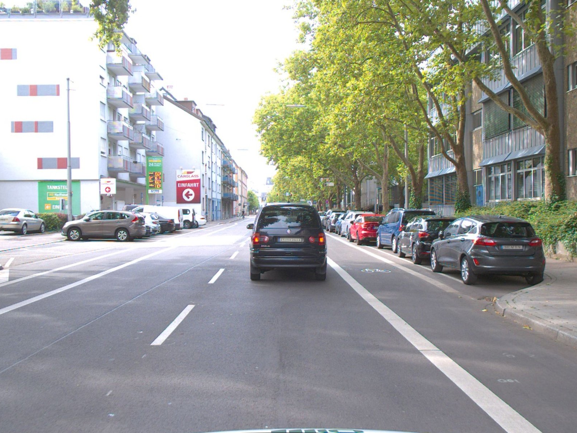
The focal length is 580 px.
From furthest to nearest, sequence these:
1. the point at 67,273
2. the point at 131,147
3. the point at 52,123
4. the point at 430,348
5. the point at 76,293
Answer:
the point at 131,147, the point at 52,123, the point at 67,273, the point at 76,293, the point at 430,348

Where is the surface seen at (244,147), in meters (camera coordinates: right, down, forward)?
(-5.26, -7.80, 69.52)

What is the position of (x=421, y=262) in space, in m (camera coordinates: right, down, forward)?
(4.07, 1.35, 17.86)

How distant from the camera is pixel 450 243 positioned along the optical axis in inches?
565

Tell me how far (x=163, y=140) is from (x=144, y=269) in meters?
59.2

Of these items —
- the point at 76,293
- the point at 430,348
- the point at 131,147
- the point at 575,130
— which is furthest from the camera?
the point at 131,147

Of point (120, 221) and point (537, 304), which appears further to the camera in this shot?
point (120, 221)

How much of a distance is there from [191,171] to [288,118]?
26.4 metres

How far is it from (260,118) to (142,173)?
15.4 metres

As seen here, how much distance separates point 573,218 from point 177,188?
6042 centimetres

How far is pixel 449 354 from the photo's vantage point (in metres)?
6.60

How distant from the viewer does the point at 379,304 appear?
33.2ft

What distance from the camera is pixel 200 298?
425 inches

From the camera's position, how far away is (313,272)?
13.2 m

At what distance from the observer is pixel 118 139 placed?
52.0 m

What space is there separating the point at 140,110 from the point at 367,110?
103 feet

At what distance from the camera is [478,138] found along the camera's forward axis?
3907 cm

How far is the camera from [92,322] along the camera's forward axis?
8417 millimetres

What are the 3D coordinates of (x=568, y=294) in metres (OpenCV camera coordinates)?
(4.87, 1.30, 10.17)

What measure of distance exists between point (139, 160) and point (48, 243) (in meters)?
33.3

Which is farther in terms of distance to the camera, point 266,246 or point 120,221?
point 120,221

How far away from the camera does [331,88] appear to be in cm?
3071
